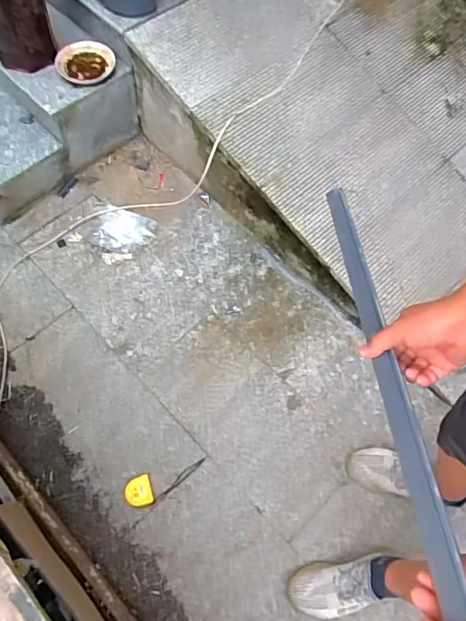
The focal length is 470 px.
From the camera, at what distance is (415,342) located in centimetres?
55.4

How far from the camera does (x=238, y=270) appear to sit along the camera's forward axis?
1.48 meters

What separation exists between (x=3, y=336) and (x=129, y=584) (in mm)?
758

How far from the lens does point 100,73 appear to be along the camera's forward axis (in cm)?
150.0

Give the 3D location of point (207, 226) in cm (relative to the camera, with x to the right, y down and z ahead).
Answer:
(-8.5, -27.7, 155.6)

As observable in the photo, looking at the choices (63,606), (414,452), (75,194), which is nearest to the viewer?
(414,452)

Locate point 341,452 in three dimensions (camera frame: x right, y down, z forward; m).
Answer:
(0.286, 0.375, 1.251)

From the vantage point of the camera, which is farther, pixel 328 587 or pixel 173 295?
pixel 173 295

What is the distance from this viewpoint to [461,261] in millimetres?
1421

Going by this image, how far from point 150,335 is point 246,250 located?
0.41m

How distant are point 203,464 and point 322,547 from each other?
1.151 ft

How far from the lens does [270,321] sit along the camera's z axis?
140.6 cm

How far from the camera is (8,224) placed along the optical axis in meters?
1.54

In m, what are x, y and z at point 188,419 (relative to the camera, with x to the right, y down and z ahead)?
(-0.119, 0.293, 1.271)

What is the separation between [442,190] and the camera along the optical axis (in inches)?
57.95

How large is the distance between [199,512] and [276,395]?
14.20 inches

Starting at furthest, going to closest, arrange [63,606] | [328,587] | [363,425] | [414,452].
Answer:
[363,425] → [328,587] → [63,606] → [414,452]

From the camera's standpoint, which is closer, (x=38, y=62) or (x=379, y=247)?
(x=379, y=247)

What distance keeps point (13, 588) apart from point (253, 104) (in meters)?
1.32

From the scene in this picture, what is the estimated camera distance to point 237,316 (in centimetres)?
140.8

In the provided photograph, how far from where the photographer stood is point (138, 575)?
1.11 m

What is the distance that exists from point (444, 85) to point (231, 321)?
1.11 m

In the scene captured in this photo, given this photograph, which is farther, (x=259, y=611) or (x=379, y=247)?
(x=379, y=247)
